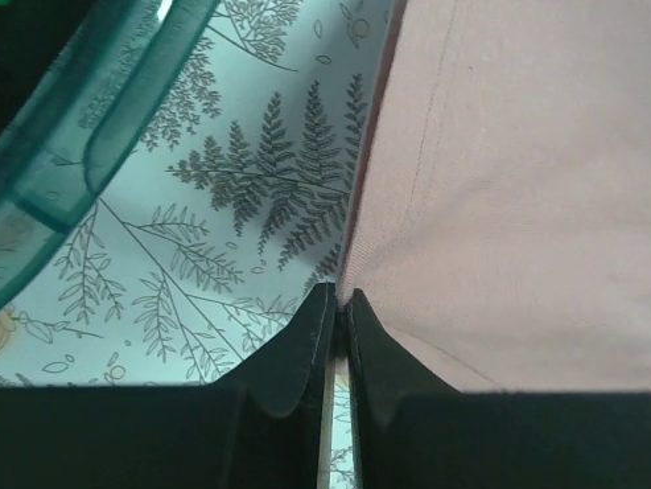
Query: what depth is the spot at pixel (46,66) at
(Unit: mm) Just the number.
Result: 175
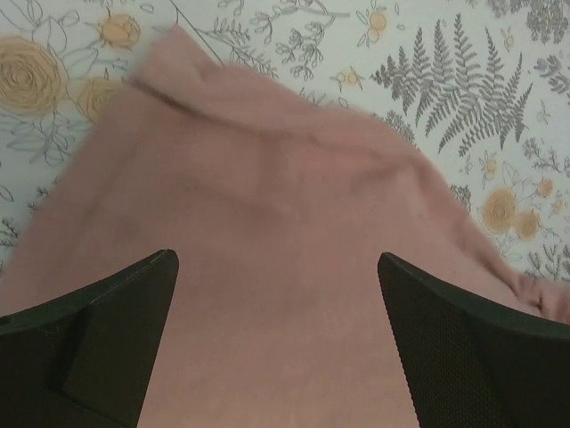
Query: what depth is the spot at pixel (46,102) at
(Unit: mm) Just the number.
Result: 187
